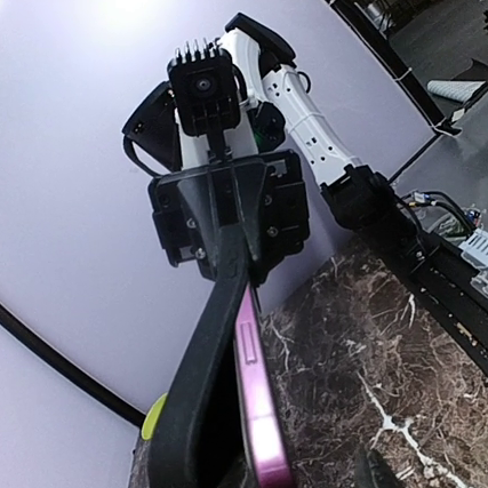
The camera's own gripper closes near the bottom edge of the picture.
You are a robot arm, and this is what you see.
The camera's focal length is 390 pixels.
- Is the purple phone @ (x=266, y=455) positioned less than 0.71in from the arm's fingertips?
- no
